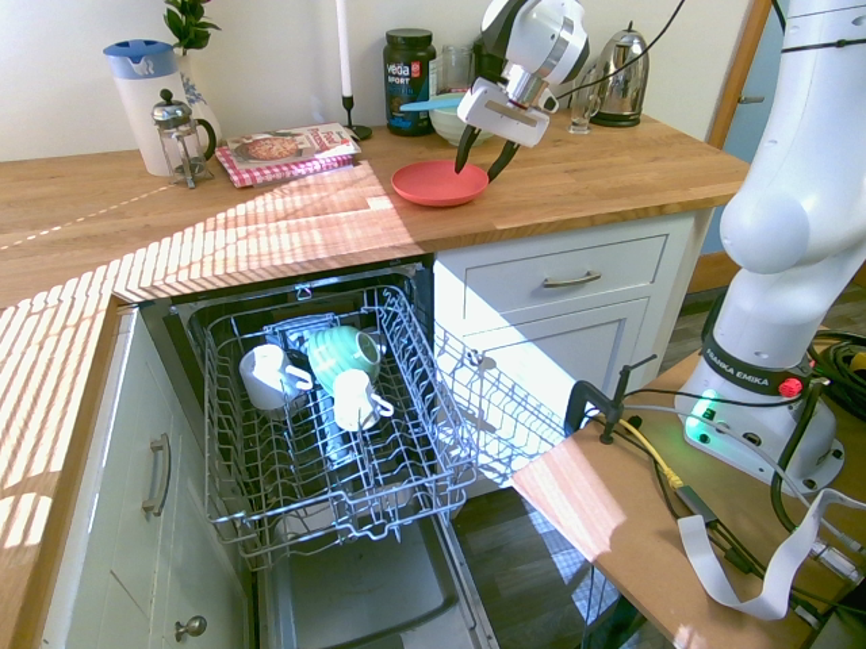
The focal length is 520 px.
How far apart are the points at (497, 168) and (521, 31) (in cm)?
30.0
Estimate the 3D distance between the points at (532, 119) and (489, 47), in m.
0.214
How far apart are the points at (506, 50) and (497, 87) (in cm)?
11.8
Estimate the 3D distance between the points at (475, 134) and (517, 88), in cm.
10.9
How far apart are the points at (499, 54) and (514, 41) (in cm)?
3.8
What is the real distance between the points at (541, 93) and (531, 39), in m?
0.155
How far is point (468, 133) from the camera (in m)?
1.004
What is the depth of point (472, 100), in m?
0.942
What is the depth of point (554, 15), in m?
0.822
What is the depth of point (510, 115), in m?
1.000
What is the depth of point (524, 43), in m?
0.826
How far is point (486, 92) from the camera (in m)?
0.940
